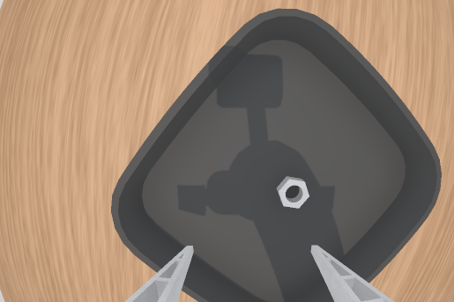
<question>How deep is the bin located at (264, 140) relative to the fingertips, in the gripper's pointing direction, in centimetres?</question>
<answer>~6.2 centimetres</answer>
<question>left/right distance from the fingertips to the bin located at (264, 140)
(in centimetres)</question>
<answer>1.2 centimetres to the right</answer>
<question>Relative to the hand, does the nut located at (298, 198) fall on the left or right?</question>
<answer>right</answer>
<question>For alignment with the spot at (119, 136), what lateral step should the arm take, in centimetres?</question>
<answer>13.2 centimetres to the left</answer>
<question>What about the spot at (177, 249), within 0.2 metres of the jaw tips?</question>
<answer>yes</answer>
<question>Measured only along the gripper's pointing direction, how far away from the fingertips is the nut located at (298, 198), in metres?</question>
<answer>~0.055 metres</answer>
